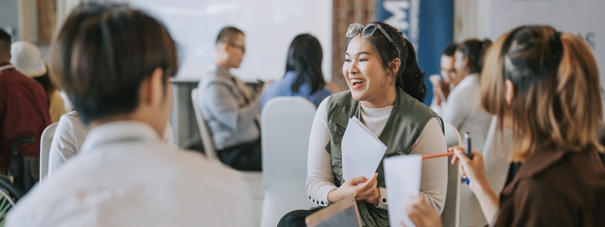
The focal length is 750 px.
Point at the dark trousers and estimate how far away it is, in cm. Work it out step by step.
Location: (242, 156)
Edge pixels: (218, 156), (261, 157)
Size in the image = √((261 − 218)² + (157 − 156)²) = 43 px
Real size ≈ 21.3 cm
Distance from the camera = focal length × real size / size in the image = 750 × 21.3 / 43 = 371.5 cm
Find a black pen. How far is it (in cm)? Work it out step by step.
Location: (467, 148)
Edge pixels: (467, 132), (467, 184)
Size in the image = 184 − 132 = 52 px
Real size ≈ 14.0 cm
Distance from the camera = focal length × real size / size in the image = 750 × 14.0 / 52 = 201.9 cm
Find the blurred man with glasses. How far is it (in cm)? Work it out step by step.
Location: (230, 105)
Edge pixels: (221, 30), (240, 169)
Size in the image = √((240 − 221)² + (169 − 30)²) = 140 px
Real size ≈ 72.1 cm
Distance from the camera = focal length × real size / size in the image = 750 × 72.1 / 140 = 386.2 cm
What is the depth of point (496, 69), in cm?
194.1
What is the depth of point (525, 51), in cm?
190.1
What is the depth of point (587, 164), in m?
1.862
